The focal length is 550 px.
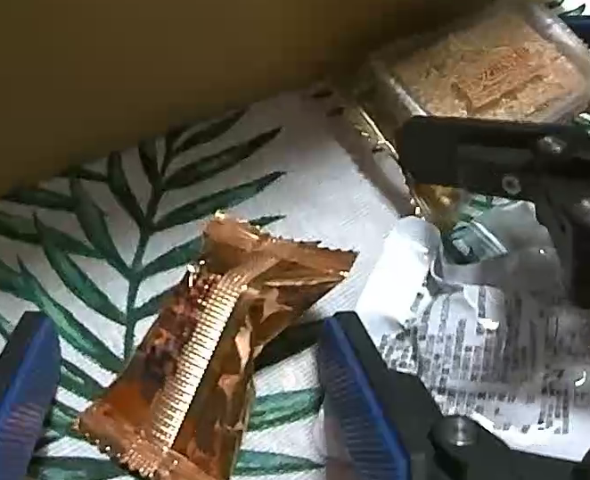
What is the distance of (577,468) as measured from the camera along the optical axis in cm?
7.5

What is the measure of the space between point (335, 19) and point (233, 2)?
4.1 centimetres

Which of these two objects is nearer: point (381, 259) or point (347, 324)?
point (347, 324)

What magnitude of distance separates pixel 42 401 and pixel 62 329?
0.03 m

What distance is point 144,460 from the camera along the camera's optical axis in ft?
0.35

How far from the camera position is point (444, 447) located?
0.257 feet

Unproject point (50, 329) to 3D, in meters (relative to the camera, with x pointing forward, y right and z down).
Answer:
(0.108, -0.052, 0.020)

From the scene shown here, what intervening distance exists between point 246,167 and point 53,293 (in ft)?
0.21

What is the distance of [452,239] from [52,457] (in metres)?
0.12

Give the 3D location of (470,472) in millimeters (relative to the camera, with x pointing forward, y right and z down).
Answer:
(73, 27, 34)

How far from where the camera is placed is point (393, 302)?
13.7cm

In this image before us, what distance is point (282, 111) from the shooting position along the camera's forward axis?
0.554ft

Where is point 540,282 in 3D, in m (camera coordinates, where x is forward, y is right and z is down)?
(0.144, 0.070, 0.013)

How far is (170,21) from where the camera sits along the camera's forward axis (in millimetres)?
120

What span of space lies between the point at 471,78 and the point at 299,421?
11.5 centimetres

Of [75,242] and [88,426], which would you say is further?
[75,242]

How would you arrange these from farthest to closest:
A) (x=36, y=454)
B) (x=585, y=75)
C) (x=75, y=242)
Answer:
(x=585, y=75)
(x=75, y=242)
(x=36, y=454)

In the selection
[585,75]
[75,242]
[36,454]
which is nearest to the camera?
[36,454]

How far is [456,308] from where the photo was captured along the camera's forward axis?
13.4cm

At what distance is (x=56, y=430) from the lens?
0.362 ft

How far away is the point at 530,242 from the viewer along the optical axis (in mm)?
152

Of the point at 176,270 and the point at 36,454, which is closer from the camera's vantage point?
the point at 36,454

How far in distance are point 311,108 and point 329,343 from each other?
0.09 m
